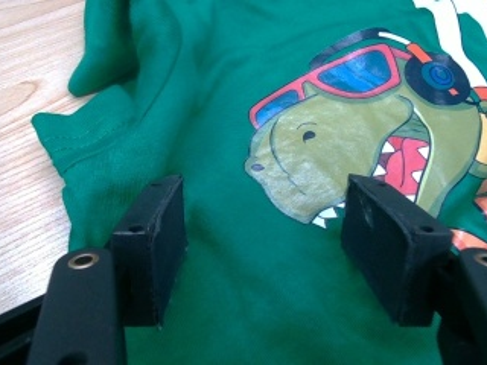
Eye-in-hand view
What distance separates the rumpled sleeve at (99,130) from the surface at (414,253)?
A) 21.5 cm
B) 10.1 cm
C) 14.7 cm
B
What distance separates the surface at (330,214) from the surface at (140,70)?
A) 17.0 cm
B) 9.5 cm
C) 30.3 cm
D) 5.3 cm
B
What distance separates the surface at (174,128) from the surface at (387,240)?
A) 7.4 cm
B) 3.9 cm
A
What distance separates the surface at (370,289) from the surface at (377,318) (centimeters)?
0.7 cm
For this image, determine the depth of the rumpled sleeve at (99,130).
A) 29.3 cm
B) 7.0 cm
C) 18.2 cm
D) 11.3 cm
D
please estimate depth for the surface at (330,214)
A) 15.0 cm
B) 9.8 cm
B
